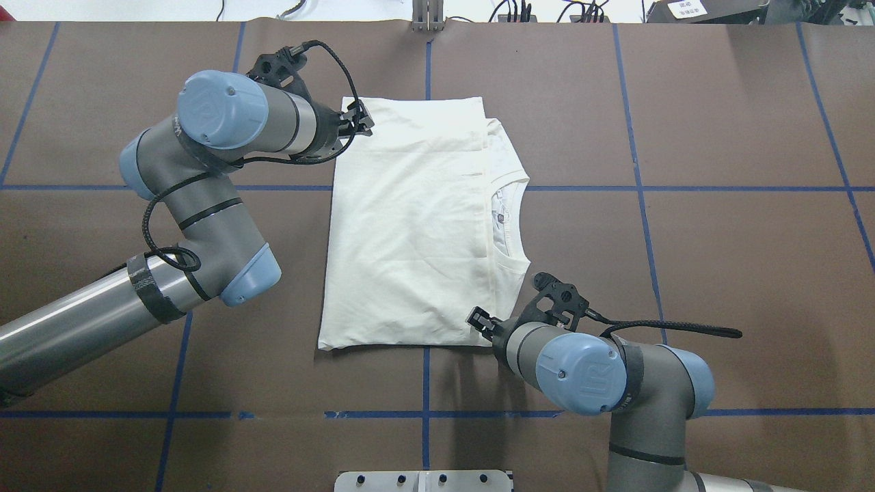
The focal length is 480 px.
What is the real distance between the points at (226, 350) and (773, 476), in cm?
88.6
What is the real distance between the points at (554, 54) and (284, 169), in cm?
61.2
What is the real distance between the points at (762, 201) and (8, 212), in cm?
138.7
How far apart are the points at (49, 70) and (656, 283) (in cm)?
126.6
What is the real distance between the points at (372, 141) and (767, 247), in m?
0.754
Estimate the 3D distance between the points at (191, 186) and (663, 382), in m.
0.544
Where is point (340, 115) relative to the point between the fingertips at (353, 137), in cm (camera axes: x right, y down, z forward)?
0.2, -0.6, -11.3
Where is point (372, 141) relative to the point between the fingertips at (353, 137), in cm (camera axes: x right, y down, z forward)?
1.0, -2.5, 14.4
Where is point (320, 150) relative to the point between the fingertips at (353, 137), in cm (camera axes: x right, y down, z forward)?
-1.7, 5.1, -15.1
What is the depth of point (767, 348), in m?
0.798
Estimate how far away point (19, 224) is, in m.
0.859
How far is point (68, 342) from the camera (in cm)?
48.6
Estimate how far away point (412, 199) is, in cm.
88.7
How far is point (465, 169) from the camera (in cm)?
90.6
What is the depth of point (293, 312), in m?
0.817
